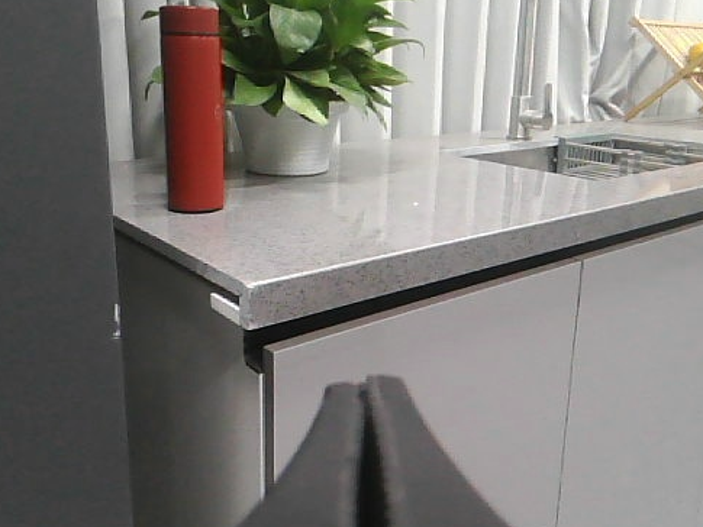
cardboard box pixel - Cardboard box not visible.
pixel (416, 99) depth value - 160.5 cm.
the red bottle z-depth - 85.3 cm.
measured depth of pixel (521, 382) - 93.7 cm.
